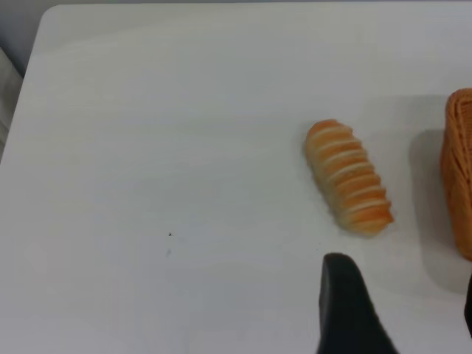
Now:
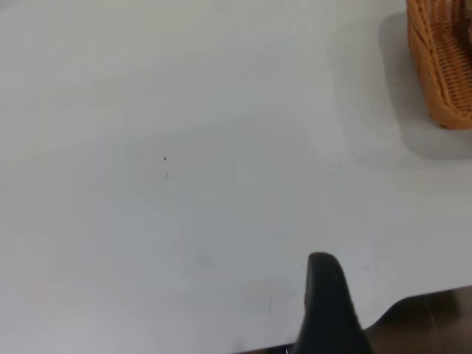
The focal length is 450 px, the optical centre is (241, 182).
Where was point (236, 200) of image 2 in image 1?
[235, 297]
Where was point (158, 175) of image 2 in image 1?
[156, 253]
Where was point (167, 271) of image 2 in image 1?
out of view
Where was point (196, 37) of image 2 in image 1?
[225, 117]
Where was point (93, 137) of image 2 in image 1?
[97, 199]
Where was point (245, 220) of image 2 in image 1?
[241, 323]
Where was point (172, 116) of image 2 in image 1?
[184, 192]
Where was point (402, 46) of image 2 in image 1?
[433, 166]
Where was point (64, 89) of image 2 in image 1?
[80, 144]
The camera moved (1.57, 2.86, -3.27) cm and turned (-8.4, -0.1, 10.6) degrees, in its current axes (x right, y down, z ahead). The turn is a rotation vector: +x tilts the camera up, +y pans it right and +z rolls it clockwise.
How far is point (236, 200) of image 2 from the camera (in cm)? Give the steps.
In image 1: (235, 297)
Lens distortion: small
With the camera's turn undone = (235, 297) rotated by (8.4, 0.1, -10.6) degrees = (251, 228)
Disparity in y = 228 - 200 = 28 px
Pixels from centre = 228 - 182 = 46 px
Depth = (focal length * move down - pixels from centre * move ahead) / disparity = (450 * 2.86 - 46 * (-3.27)) / 28 = (1287 - (-150.42)) / 28 = 1437.42 / 28 = 51.3 cm
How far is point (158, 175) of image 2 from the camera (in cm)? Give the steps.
In image 1: (156, 253)
Lens distortion: small
With the camera's turn undone = (156, 253) rotated by (8.4, 0.1, -10.6) degrees = (166, 201)
Disparity in y = 201 - 175 = 26 px
Pixels from centre = 201 - 182 = 19 px
Depth = (focal length * move down - pixels from centre * move ahead) / disparity = (450 * 2.86 - 19 * (-3.27)) / 26 = (1287 - (-62.13)) / 26 = 1349.13 / 26 = 51.9 cm
